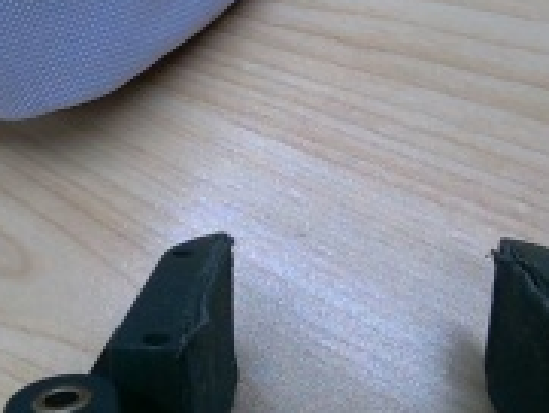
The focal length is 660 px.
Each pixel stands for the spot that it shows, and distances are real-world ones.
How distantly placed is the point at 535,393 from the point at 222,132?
3.25 inches

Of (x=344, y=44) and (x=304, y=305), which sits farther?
(x=344, y=44)

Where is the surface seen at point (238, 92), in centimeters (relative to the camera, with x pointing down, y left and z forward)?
(-2.4, 0.7, 14.3)

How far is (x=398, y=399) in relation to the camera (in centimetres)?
10.2

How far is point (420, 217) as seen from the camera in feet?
0.403

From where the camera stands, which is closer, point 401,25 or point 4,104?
point 4,104

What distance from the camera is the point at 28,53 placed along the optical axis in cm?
11.1

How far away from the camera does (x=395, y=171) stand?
0.129m

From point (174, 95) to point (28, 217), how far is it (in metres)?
0.039

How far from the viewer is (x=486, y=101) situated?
139 mm

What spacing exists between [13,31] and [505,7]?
0.108 meters

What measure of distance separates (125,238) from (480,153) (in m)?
0.071

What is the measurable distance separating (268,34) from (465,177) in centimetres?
5.7

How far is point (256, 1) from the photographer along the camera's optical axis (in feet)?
0.526

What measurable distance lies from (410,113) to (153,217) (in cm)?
5.7

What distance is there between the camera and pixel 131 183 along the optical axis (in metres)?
0.130

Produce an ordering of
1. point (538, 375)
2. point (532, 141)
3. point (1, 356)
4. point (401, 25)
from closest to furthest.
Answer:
point (538, 375) → point (1, 356) → point (532, 141) → point (401, 25)

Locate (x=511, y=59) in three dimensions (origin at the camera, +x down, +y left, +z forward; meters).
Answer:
(-0.032, -0.052, 0.147)

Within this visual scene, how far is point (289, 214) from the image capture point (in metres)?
0.124

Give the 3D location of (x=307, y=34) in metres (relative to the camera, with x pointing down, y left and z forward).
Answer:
(-0.038, -0.008, 0.153)

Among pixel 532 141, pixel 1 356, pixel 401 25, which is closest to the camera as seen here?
pixel 1 356

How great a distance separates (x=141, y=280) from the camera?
117 millimetres

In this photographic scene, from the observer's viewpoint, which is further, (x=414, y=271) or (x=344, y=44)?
(x=344, y=44)
